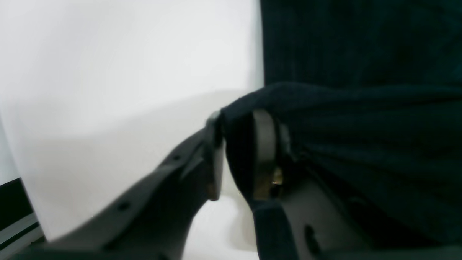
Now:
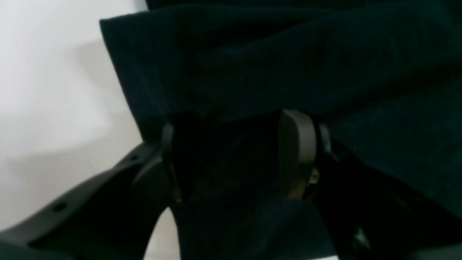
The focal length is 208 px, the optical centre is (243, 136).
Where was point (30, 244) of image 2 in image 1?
on the gripper
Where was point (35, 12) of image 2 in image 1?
[173, 138]
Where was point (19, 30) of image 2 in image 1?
[161, 146]
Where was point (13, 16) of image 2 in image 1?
[158, 138]
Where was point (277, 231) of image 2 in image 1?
out of view
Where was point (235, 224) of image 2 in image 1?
out of view
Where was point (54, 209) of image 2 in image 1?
on the gripper
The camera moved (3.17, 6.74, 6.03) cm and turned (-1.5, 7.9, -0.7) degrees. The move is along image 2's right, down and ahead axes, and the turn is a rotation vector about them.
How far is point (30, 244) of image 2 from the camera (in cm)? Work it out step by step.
Match in image 1: it moves with the camera, so can't triangulate
Depth ≈ 4.5 cm
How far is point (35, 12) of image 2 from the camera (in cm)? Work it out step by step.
Match in image 1: (173, 138)
Lens distortion: too large to triangulate
Depth ≈ 11.7 cm
